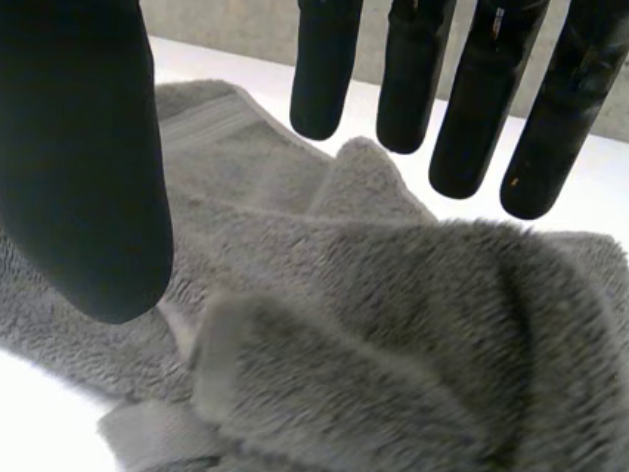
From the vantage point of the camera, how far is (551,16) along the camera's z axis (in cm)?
61.9

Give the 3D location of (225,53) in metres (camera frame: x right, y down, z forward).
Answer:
(-0.126, -0.258, 0.838)

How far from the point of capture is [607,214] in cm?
43.5

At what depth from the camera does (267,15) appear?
79.8cm

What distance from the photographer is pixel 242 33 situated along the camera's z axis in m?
0.829

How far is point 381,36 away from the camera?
2.384ft

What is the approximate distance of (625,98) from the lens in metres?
0.610

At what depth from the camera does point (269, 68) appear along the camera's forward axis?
0.774 metres

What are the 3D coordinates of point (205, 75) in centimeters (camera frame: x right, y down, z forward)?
(-12.8, -18.9, 70.0)

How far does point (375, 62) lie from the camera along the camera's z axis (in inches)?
29.17

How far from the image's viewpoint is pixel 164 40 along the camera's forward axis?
89.1 cm
